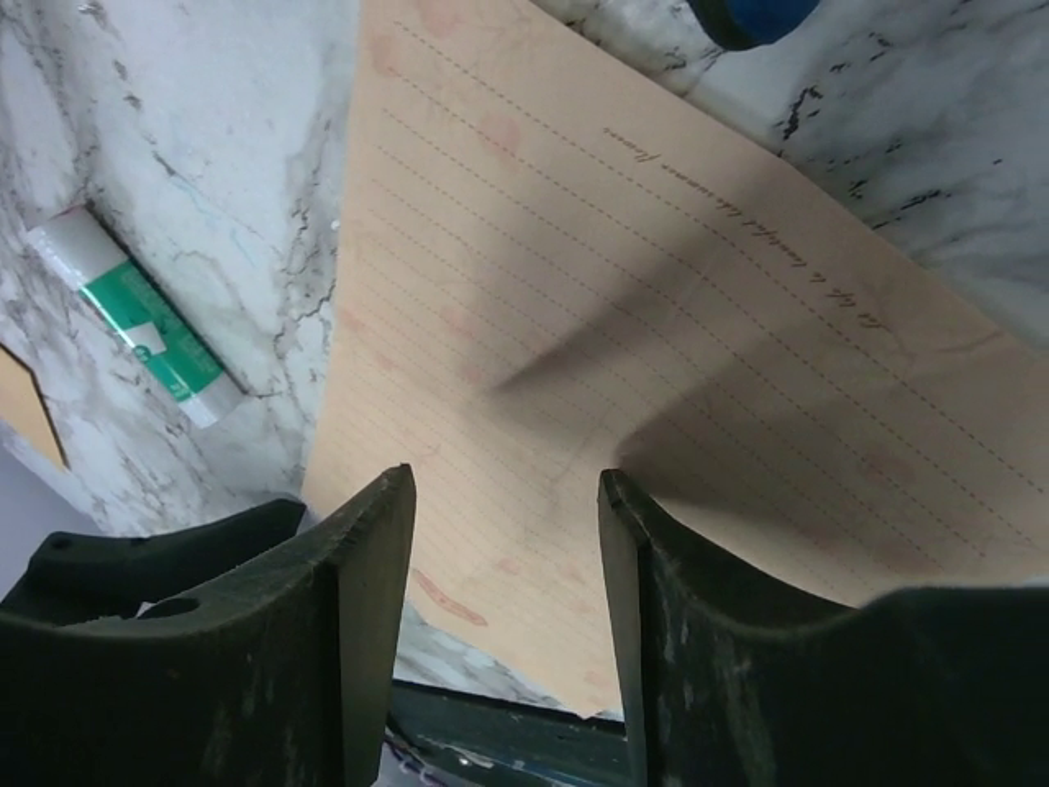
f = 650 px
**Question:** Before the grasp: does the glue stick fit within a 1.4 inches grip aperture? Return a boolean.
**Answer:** True

